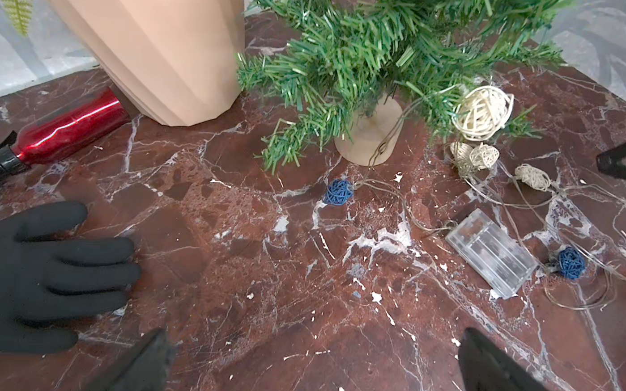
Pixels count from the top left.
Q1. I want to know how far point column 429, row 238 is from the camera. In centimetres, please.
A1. 34.7

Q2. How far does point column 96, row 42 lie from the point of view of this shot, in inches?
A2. 10.9

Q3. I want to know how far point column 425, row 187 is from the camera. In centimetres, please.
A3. 37.8

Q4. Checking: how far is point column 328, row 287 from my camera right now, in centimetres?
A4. 31.6

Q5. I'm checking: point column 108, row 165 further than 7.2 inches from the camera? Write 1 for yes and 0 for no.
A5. 1

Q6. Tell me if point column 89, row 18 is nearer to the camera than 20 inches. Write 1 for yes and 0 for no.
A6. 1

